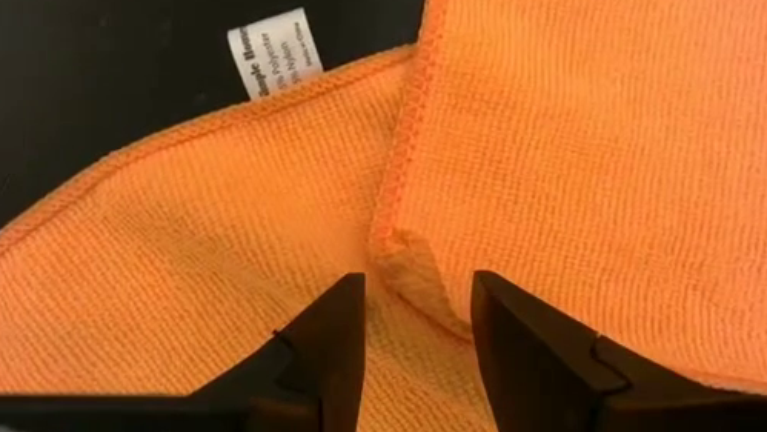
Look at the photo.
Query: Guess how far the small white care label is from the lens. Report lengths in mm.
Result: ~130 millimeters
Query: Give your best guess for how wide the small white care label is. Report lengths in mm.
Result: ~21 millimeters
